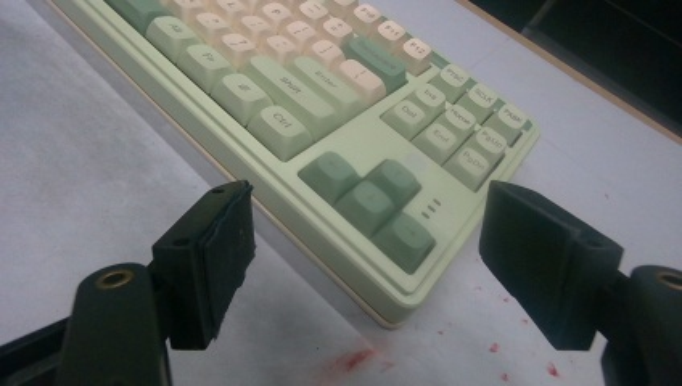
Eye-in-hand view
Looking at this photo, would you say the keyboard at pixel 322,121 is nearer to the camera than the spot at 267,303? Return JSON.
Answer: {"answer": false}
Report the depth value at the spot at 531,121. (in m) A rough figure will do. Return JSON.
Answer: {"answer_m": 0.20}
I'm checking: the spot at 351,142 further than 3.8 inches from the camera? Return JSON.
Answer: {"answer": true}
